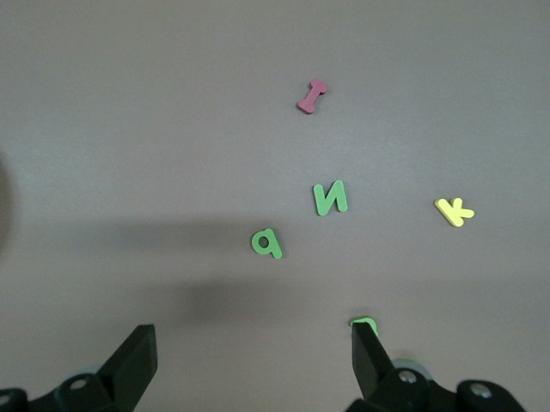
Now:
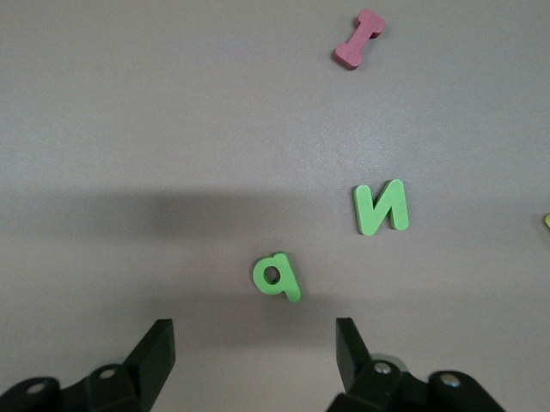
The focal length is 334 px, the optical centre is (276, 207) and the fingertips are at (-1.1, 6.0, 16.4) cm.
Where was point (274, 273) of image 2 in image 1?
[265, 240]
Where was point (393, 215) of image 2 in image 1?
[337, 202]
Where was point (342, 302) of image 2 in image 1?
[309, 258]
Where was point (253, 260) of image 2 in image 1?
[251, 234]
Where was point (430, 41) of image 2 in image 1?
[357, 95]
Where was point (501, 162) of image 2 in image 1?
[405, 168]
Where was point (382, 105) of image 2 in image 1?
[329, 134]
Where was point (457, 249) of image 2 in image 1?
[380, 222]
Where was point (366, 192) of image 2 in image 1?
[320, 189]
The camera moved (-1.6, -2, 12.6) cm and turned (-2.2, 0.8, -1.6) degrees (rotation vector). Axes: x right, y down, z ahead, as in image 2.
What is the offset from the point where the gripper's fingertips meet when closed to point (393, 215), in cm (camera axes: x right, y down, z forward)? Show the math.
Match in image 1: (337, 202)
Lens distortion: small
Corrected for the turn = (337, 202) rotated by (2.2, -0.8, 1.6) degrees = (333, 191)
Disparity in x = 333 − 393 = -60 px
Pixels from centre = 333 − 276 = 57 px
Depth = (focal length × move right − pixels from centre × move ahead) ÷ disparity = (334 × (-1.6) − 57 × 12.6) ÷ (-60) = (-534.4 − 718.2) ÷ (-60) = -1252.6 ÷ (-60) = 20.9 cm
Right of the camera = (x − centre x) × depth ÷ focal length = (393 − 276) × 20.9 ÷ 334 = 7.3 cm
Down from the camera = (y − centre y) × depth ÷ focal length = (215 − 207) × 20.9 ÷ 334 = 0.5 cm
Offset = (right, down, depth) − fingertips = (7.3, 0.5, 20.9) − (-1.1, 6.0, 16.4) = (8.4, -5.5, 4.5) cm
Between the fingers? no
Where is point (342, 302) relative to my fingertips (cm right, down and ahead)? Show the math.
Match in image 1: (309, 258)
Lens distortion: small
Corrected for the turn = (309, 258) rotated by (2.2, -0.8, 1.6) degrees = (303, 246)
Disparity in y = 246 − 302 = -56 px
Pixels from centre = 246 − 207 = 39 px
Depth = (focal length × move down − pixels from centre × move ahead) ÷ disparity = (334 × (-2) − 39 × 12.6) ÷ (-56) = (-668 − 491.4) ÷ (-56) = -1159.4 ÷ (-56) = 20.7 cm
Right of the camera = (x − centre x) × depth ÷ focal length = (342 − 276) × 20.7 ÷ 334 = 4.1 cm
Down from the camera = (y − centre y) × depth ÷ focal length = (302 − 207) × 20.7 ÷ 334 = 5.9 cm
Offset = (right, down, depth) − fingertips = (4.1, 5.9, 20.7) − (-1.1, 6.0, 16.4) = (5.2, -0.1, 4.3) cm
Between the fingers? no
